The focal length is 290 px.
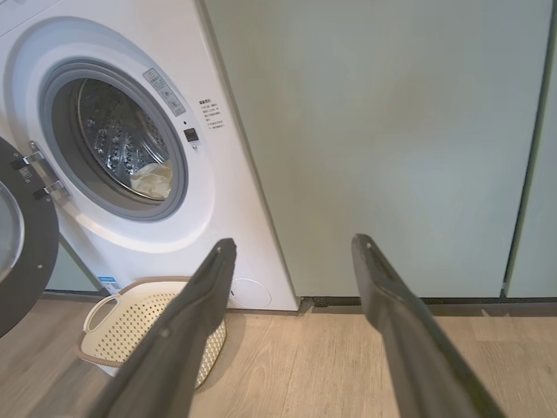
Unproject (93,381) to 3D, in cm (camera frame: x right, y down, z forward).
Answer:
(-45.3, 42.0, 69.6)

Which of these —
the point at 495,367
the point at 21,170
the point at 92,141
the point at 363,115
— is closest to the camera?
the point at 363,115

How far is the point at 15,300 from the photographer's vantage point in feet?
1.833

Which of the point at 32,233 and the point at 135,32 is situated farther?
the point at 32,233

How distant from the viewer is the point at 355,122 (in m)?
0.395

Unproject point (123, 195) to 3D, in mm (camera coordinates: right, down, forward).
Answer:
(-367, -32, 687)

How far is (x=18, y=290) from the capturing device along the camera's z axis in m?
0.563

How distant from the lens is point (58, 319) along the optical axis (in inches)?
37.55

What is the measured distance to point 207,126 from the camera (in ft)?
1.490

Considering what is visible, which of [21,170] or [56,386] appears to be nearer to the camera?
[21,170]

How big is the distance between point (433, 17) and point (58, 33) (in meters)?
0.547

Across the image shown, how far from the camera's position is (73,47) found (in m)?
0.455

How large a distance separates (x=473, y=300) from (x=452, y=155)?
325 mm

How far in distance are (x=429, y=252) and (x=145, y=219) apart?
59.1cm

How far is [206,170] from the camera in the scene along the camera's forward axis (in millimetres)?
520

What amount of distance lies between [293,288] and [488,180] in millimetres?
420

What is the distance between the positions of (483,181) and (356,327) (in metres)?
0.397

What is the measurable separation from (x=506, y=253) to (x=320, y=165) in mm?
345

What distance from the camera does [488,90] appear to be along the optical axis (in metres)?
0.332

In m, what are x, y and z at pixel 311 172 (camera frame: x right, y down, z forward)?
(0.053, -0.058, 0.454)

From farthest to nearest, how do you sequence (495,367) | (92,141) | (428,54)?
(92,141) → (495,367) → (428,54)

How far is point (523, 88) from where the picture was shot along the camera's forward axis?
0.321 meters

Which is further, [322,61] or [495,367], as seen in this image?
[495,367]
